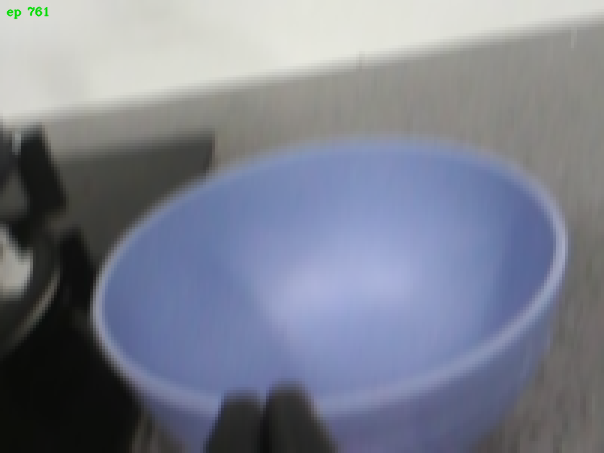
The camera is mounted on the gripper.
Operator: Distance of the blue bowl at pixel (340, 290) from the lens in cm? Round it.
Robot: 32 centimetres
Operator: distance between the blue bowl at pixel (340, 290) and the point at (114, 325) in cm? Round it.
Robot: 11 centimetres
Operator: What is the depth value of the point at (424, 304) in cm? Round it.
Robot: 30 centimetres
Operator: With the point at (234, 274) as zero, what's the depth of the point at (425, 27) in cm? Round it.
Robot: 29 centimetres
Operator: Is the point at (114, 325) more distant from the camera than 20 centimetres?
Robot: Yes
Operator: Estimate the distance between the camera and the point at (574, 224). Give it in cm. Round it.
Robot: 36 centimetres
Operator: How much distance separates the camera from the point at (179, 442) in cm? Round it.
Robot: 22 centimetres
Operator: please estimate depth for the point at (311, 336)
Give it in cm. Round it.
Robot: 31 centimetres
